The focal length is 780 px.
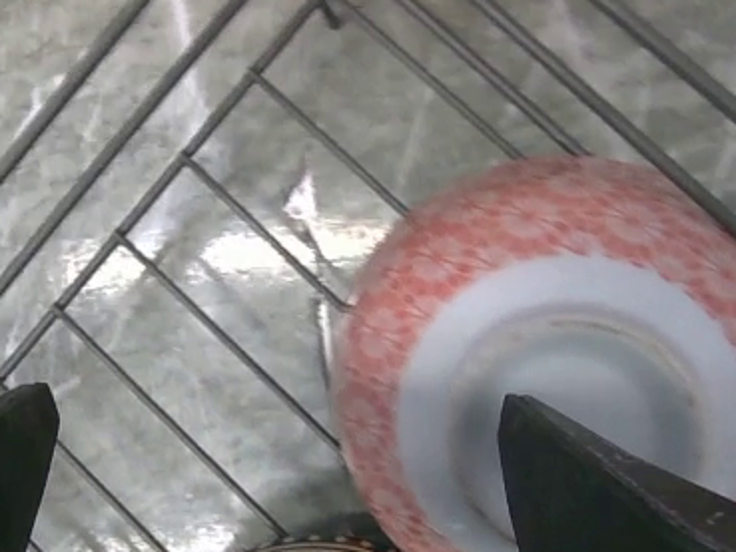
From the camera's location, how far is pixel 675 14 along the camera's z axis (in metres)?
0.23

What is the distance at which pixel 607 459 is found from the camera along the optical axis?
10.8 centimetres

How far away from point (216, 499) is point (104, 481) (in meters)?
0.04

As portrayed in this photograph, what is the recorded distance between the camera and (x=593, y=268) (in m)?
0.16

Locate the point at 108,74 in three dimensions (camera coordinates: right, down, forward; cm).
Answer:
(-8.3, -6.5, 24.8)

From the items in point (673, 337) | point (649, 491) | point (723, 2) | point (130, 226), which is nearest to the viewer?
point (649, 491)

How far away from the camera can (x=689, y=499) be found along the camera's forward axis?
0.313 ft

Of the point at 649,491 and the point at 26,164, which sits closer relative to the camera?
the point at 649,491

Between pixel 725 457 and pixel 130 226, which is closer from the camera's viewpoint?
pixel 725 457

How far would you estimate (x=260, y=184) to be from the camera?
24.2 cm

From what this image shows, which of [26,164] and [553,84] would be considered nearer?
[553,84]

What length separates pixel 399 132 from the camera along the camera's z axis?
0.23 m

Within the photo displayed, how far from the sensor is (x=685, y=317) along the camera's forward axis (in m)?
0.15

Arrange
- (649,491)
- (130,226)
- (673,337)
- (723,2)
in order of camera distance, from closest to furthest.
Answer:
(649,491) < (673,337) < (723,2) < (130,226)

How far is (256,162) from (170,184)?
0.03 metres

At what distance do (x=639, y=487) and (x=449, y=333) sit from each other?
0.07 metres

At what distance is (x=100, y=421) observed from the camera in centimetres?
25.0

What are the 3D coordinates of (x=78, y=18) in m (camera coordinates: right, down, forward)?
(-0.093, -0.083, 0.249)

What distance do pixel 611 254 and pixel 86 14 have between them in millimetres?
183

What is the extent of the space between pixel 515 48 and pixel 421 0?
3.1cm

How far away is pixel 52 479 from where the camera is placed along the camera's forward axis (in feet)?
0.83

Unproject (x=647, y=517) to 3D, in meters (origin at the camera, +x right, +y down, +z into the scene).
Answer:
(0.031, 0.027, 0.089)

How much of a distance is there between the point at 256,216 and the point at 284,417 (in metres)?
0.06
